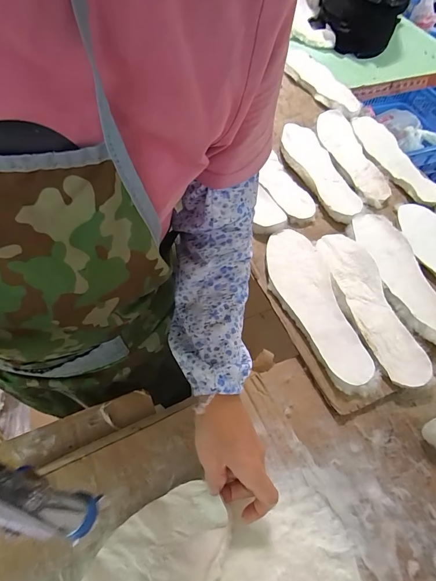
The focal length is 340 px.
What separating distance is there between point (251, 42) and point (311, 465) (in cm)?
39.7

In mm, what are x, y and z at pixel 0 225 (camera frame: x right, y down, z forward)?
(-121, -36, 188)

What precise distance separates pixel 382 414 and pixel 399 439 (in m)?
0.034

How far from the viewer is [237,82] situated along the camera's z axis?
20.4cm

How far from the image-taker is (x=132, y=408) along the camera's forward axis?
42.9cm

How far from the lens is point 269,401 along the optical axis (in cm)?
42.1

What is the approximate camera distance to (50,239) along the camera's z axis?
7.86 inches

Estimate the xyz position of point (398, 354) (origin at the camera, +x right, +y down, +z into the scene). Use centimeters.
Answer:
(25.6, 9.1, 47.8)

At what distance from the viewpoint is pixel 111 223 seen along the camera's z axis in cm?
20.6

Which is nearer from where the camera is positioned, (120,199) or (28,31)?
(28,31)

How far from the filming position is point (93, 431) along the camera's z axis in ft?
1.336

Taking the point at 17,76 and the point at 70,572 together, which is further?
the point at 70,572

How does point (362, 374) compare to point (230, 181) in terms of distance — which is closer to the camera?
point (230, 181)

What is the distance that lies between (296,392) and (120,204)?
363 mm

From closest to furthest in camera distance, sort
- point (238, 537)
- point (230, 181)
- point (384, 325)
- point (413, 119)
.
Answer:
point (230, 181) → point (238, 537) → point (384, 325) → point (413, 119)

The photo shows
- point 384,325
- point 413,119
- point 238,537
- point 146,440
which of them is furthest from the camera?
point 413,119

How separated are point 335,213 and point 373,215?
0.229 feet

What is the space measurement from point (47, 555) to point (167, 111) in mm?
400

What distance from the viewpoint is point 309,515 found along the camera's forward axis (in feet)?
1.174

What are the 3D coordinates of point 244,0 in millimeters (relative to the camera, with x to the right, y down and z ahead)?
(14, -153, 179)

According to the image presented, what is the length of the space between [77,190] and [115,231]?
3.2cm

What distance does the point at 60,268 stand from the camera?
0.210 m

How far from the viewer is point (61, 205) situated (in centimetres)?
19.3
